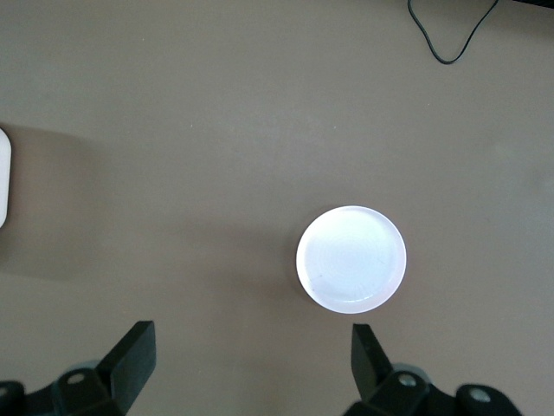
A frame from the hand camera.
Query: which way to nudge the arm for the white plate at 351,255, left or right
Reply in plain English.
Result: I'm going with right.
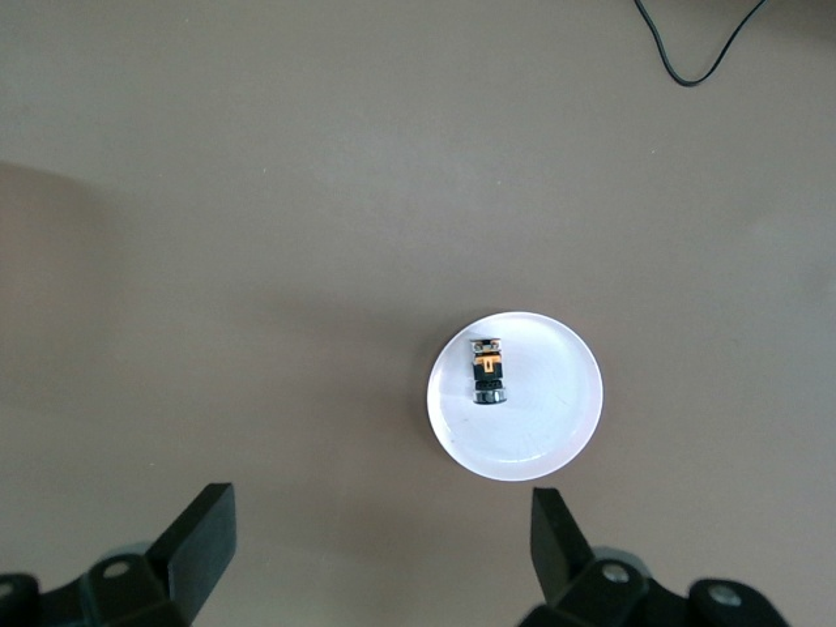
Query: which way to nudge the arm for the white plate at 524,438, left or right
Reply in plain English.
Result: I'm going with right.
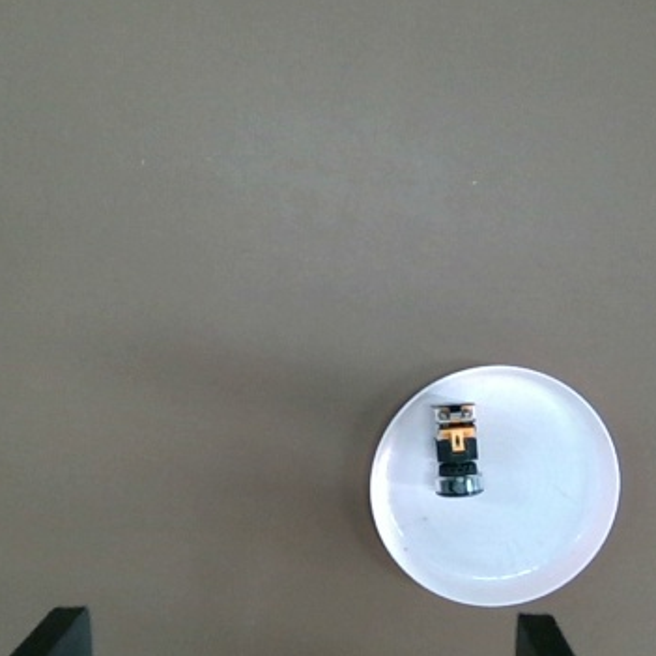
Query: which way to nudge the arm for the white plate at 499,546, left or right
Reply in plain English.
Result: I'm going with right.
